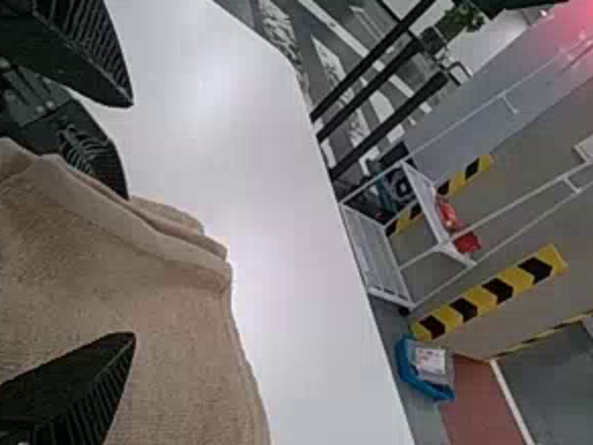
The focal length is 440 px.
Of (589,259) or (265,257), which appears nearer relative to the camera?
(265,257)

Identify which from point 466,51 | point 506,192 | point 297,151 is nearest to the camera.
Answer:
point 297,151

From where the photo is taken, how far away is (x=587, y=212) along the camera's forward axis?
1.81 meters

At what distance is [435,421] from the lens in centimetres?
197.7

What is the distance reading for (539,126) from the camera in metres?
2.11

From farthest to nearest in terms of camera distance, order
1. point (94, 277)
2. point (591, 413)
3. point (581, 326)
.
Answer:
1. point (581, 326)
2. point (591, 413)
3. point (94, 277)

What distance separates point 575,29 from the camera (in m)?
2.17

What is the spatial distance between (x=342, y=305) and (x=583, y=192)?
5.944 ft

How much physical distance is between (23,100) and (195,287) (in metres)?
0.15

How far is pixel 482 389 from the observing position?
2528mm

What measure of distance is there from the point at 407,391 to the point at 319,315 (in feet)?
5.60

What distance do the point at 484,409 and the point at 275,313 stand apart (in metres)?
2.45

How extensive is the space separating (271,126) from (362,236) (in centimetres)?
177.6

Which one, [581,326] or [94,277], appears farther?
[581,326]

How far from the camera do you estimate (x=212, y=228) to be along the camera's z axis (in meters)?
0.41

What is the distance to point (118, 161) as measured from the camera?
0.29m

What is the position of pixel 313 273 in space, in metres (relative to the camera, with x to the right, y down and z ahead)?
(0.019, 0.054, 0.474)

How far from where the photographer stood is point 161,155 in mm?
423

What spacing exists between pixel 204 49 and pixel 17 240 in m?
0.45

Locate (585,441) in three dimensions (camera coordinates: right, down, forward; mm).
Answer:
(2152, 1634, 3206)

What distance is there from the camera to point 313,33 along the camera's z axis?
14.990ft

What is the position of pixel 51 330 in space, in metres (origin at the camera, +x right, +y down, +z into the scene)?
(-0.127, 0.056, 0.232)
